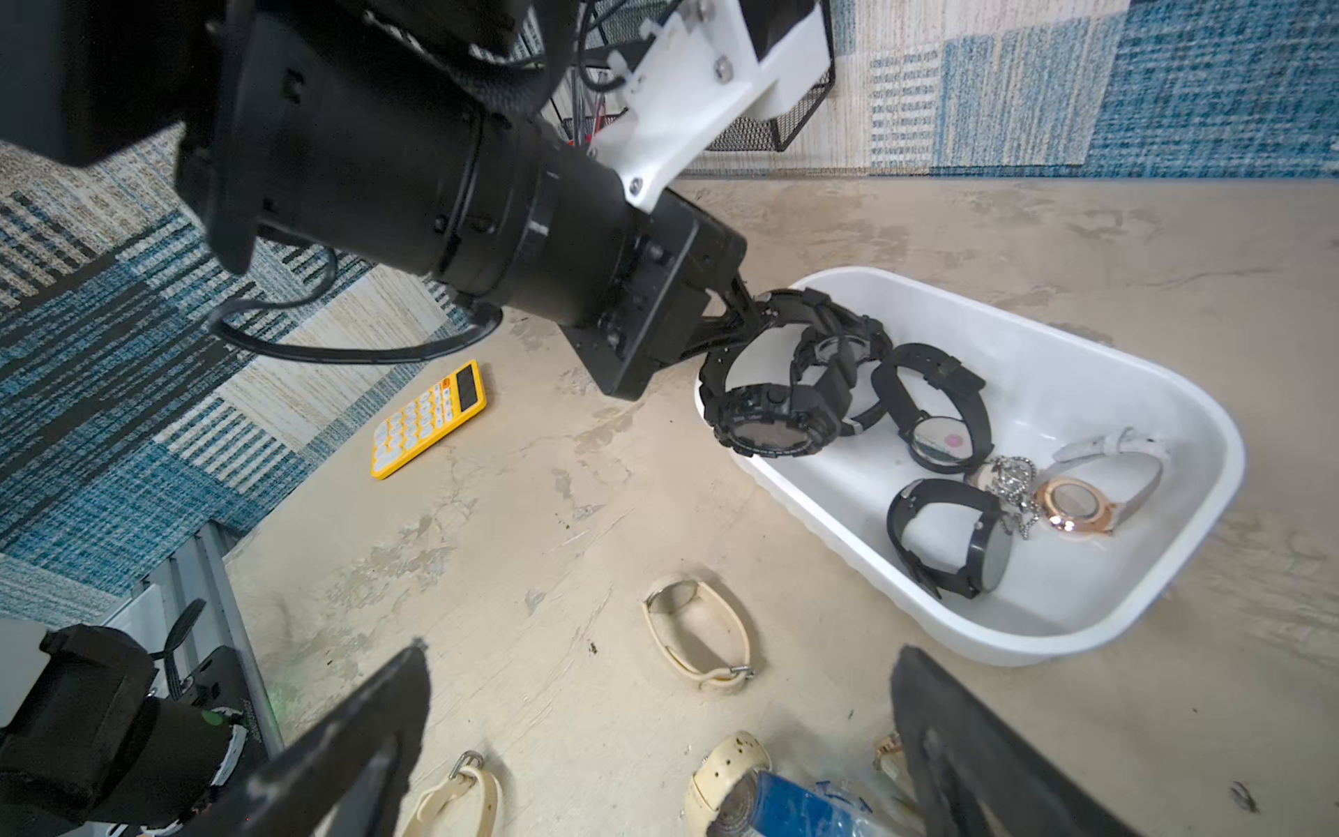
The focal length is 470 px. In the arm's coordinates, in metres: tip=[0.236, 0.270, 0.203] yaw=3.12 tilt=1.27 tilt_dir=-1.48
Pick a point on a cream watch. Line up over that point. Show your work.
Cream watch: at (724, 782)
Spot straight below the gripper: (773, 794)
Offset right in the image: about -0.023 m
Offset up in the image: about 0.007 m
Image right, in the arm's axes = (cos(yaw), sin(yaw)) = (cos(3.12), sin(3.12)) = (-1.000, 0.022)
Image up, in the arm's axes = (-sin(yaw), cos(yaw)) = (-0.022, -1.000)
Move = offset right * image right + offset up * image up = -0.023 * (-1.000, 0.022) + 0.007 * (-0.022, -1.000) = (0.023, -0.008) m
Target = tip + move = (0.236, 0.270) + (0.023, -0.008) = (0.259, 0.262) m
Length of the move = sqrt(0.023^2 + (-0.008)^2) = 0.024 m
Lined up already (within 0.02 m)? 0.024 >= 0.02, so no
